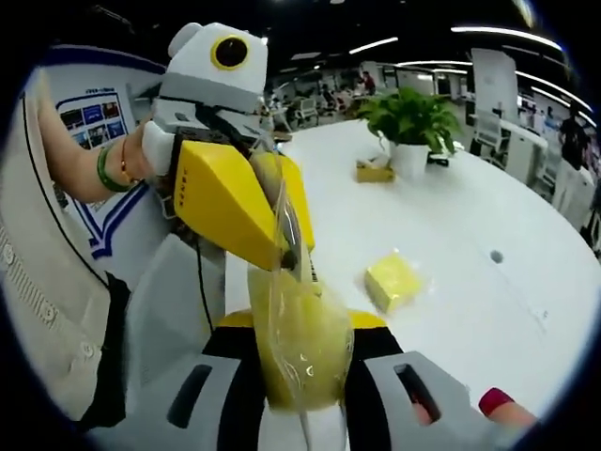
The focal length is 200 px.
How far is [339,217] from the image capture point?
21.01 inches

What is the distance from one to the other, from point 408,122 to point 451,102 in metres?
5.160

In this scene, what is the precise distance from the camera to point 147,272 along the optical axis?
280mm

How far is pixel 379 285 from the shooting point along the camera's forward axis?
30.3 centimetres

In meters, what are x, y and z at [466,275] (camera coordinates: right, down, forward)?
(0.335, 0.109, 0.292)

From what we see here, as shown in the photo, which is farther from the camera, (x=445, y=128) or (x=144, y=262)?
(x=144, y=262)

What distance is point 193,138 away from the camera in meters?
0.062

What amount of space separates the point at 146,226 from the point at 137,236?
185 millimetres

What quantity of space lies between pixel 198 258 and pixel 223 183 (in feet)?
1.365

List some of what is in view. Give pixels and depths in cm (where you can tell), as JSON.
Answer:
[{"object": "bagged yellow block", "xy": [299, 343]}, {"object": "white bench", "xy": [451, 216], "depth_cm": 43.3}, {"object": "potted plant", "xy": [410, 127], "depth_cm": 49.4}]

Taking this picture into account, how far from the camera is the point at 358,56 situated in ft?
12.809

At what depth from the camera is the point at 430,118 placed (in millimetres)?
461

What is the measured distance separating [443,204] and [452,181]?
6.94 inches

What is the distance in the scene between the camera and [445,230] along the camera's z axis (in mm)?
402

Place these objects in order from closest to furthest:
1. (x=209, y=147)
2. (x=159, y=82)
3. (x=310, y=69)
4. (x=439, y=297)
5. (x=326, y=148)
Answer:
(x=209, y=147) → (x=159, y=82) → (x=439, y=297) → (x=326, y=148) → (x=310, y=69)

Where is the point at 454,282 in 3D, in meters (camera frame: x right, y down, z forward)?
(0.298, 0.118, 0.293)

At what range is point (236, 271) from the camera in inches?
17.68

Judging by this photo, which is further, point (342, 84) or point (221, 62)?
point (342, 84)
